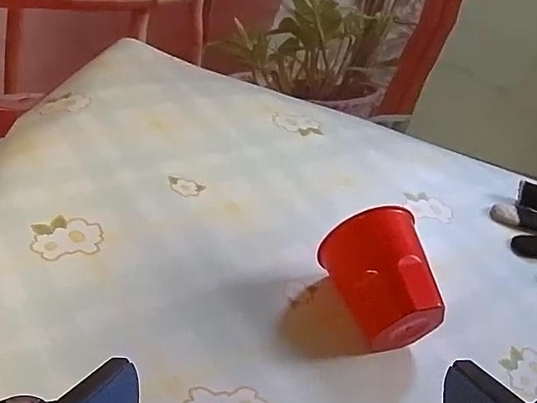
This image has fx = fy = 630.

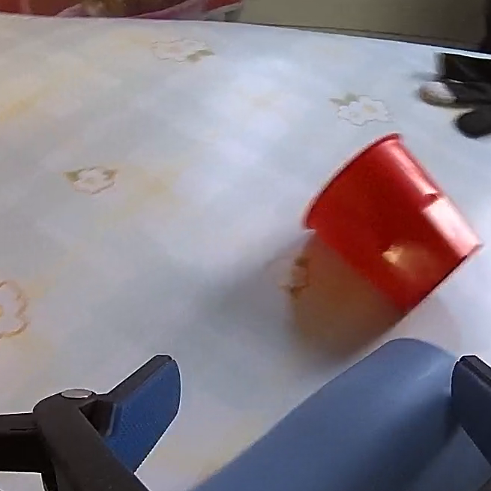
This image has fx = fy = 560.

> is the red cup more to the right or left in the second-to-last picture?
Right.
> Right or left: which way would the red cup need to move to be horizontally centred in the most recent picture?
Left.
